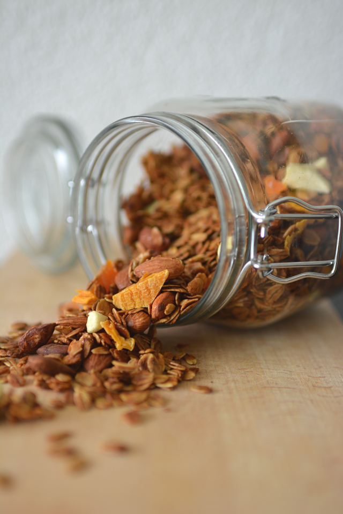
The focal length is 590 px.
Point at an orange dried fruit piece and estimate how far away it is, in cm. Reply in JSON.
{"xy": [141, 292], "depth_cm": 26.4}
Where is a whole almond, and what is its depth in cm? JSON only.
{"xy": [47, 365], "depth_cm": 24.2}
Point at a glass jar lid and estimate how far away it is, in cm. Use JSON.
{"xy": [43, 190], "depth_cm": 43.2}
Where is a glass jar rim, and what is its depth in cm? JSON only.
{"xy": [215, 173], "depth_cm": 24.8}
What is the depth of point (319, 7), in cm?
41.0
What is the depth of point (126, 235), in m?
0.344
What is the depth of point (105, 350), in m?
0.252
